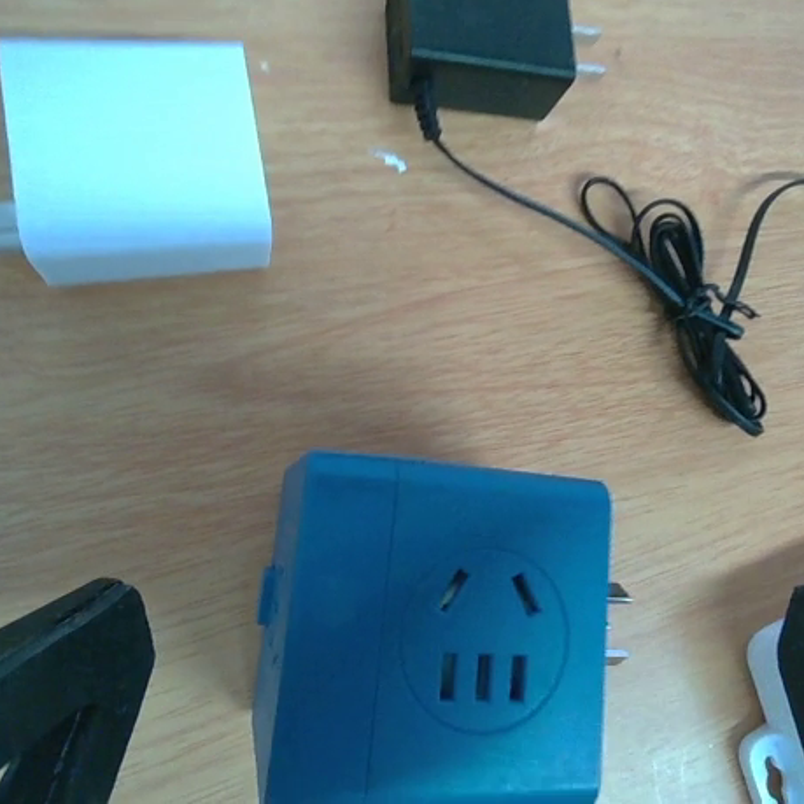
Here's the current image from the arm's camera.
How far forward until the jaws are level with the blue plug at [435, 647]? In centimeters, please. 1.3 cm
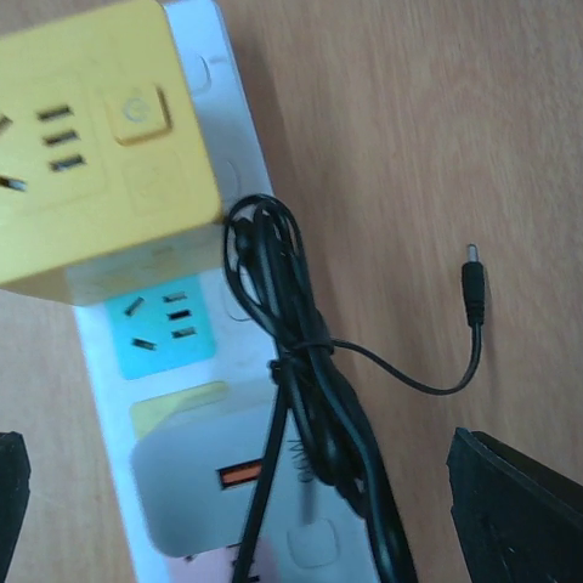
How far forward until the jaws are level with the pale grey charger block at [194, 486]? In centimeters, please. 0.6 cm
